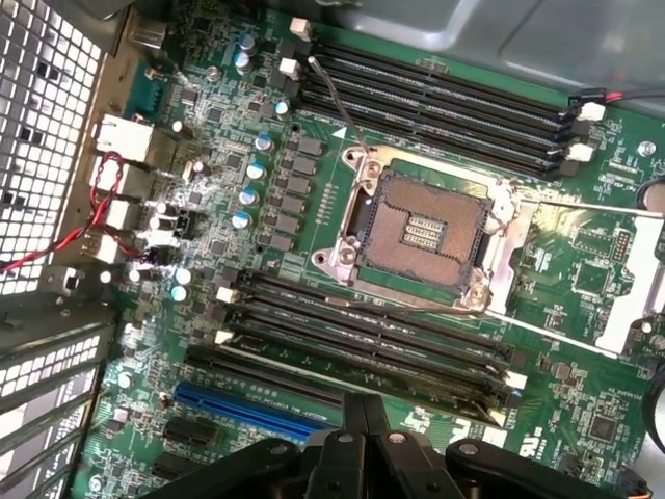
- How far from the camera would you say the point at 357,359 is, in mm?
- 213 mm or so.
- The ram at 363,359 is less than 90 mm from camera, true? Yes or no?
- No
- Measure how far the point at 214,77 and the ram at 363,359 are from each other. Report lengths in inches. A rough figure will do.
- Roughly 7 in in a straight line.
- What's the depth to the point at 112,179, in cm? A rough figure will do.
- About 19 cm.
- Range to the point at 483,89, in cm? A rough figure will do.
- About 21 cm.
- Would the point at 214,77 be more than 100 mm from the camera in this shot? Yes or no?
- Yes
